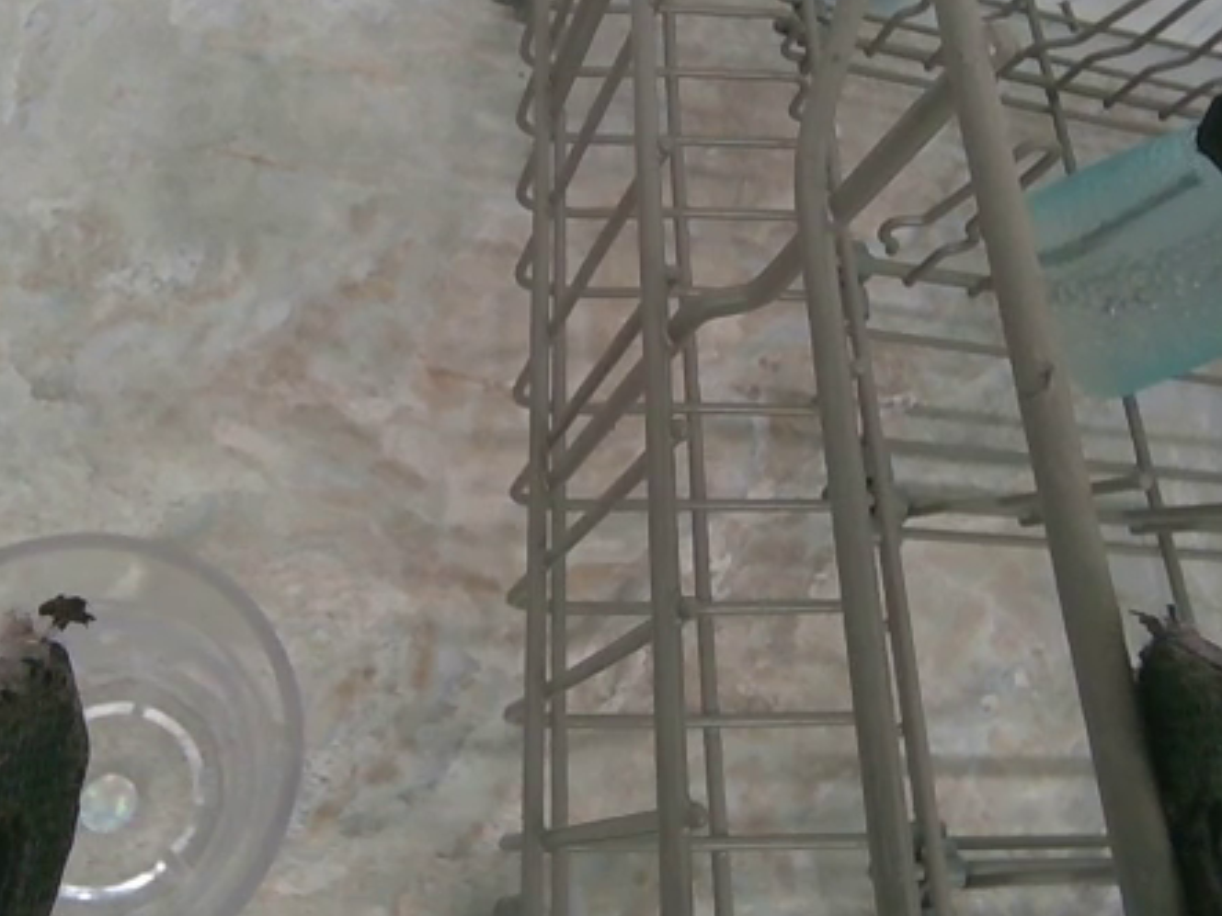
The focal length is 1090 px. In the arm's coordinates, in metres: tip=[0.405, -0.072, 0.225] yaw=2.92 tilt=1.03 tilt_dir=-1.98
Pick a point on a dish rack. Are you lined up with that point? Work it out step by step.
Dish rack: pixel (707, 506)
Spot straight below the gripper: (345, 858)
Error right in the image ≈ 0.103 m
Error up in the image ≈ 0.105 m
Image right, in the arm's axes = (cos(yaw), sin(yaw)) = (cos(2.92), sin(2.92)) = (-0.976, 0.220)
Image up, in the arm's axes = (-sin(yaw), cos(yaw)) = (-0.220, -0.976)
Move = error right × image right + error up × image up = 0.103 × (-0.976, 0.220) + 0.105 × (-0.220, -0.976) = (-0.124, -0.080) m
New position = tip + move = (0.405, -0.072) + (-0.124, -0.080) = (0.281, -0.152) m
Distance to move = √((-0.124)² + (-0.080)²) = 0.148 m
Lined up (within 0.02 m)? 0.148 ≥ 0.02, so no
